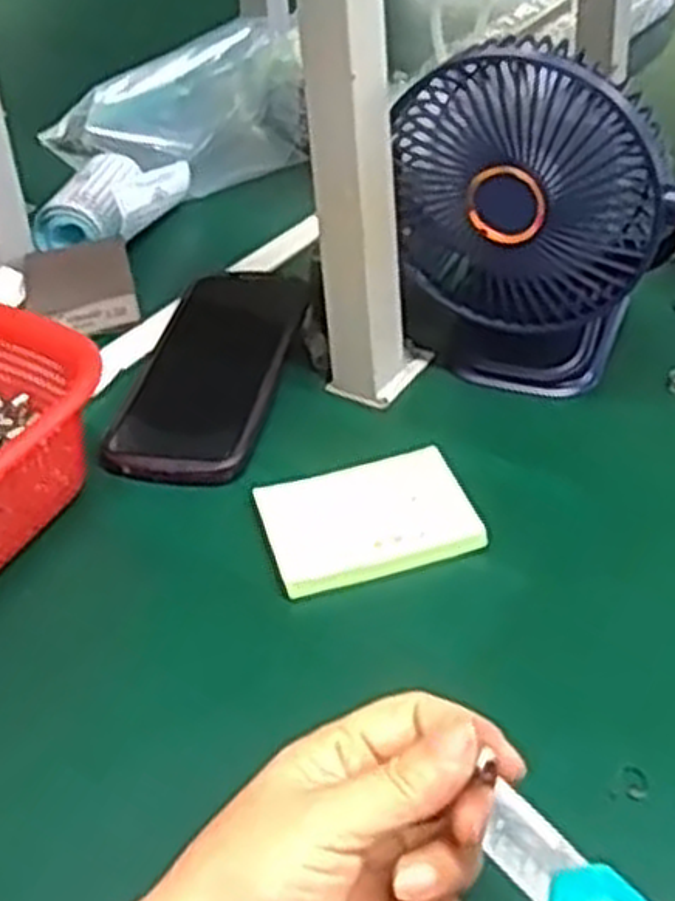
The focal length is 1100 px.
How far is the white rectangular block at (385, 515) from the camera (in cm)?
51.4
